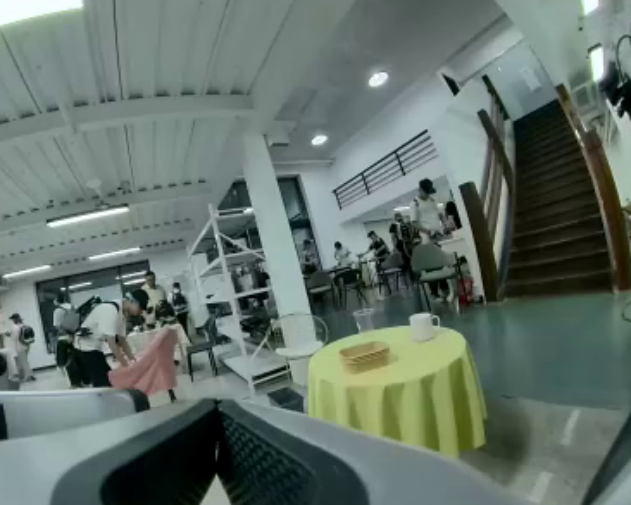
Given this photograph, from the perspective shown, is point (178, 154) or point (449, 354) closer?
point (449, 354)

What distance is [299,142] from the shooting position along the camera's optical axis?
772.1 cm

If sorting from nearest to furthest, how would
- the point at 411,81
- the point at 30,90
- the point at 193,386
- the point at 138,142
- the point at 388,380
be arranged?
the point at 388,380 → the point at 30,90 → the point at 138,142 → the point at 193,386 → the point at 411,81

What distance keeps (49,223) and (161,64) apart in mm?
2580

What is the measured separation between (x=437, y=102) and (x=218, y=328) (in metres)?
7.100

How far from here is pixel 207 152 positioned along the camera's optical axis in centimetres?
303.2

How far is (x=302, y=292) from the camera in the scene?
2.559m

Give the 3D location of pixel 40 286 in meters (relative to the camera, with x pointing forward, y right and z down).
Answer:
(3.069, -5.059, 0.586)

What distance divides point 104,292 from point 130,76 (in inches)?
160.73

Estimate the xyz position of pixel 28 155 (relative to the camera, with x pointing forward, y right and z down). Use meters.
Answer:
(1.478, -2.690, -1.083)

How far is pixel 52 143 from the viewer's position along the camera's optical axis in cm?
156.7

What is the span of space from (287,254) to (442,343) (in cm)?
182.9

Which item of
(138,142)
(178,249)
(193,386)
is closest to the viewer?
(138,142)

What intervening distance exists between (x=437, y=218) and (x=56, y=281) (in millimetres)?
6508

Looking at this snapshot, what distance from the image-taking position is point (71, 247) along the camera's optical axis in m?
3.430

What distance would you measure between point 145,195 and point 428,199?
402.3cm

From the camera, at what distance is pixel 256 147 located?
263.4cm

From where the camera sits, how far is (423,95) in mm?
6442

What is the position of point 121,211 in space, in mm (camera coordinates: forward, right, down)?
(2831, -2539, -623)

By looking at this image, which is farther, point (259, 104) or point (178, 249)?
point (178, 249)

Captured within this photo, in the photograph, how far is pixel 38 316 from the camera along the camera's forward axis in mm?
2983

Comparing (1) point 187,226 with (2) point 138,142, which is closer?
(2) point 138,142

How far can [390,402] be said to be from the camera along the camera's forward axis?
2.413 ft
